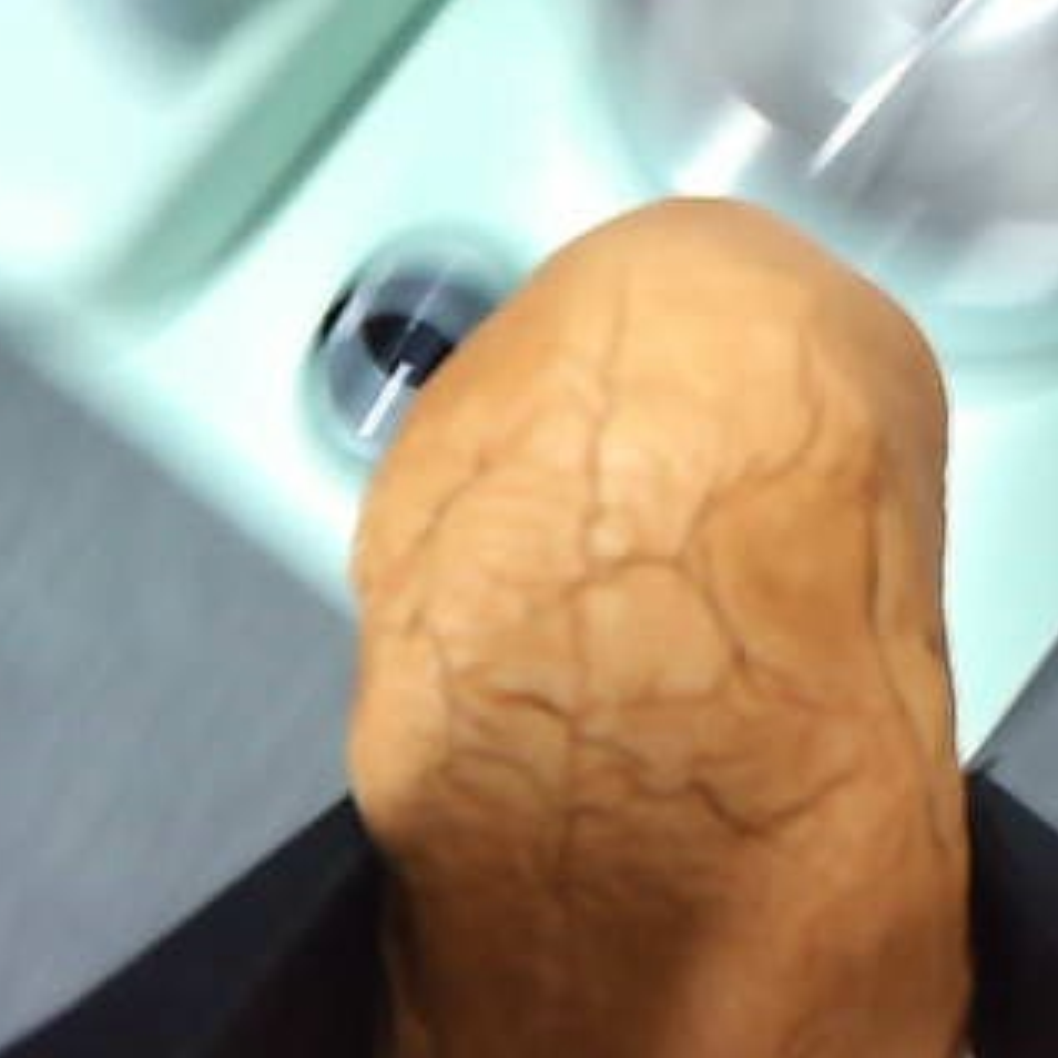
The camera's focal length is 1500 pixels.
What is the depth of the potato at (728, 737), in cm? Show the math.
Actual span ≈ 4.5 cm
Opposite edges: (350, 758), (954, 726)
Span in the image = √((954 - 350)² + (758 - 726)²) = 605 px
Distance from the camera = focal length × actual span / span in the image = 1500 × 4.5 / 605 = 11.2 cm
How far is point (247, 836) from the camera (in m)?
0.35
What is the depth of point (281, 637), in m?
0.36
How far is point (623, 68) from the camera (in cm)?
23.9
